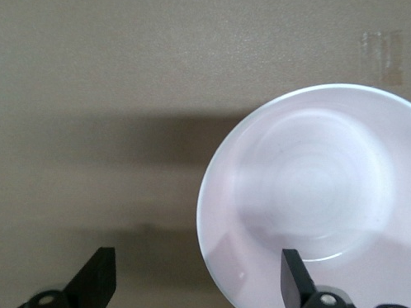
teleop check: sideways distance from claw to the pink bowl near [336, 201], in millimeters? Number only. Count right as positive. 77
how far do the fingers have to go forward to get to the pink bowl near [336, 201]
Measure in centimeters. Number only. 1.9
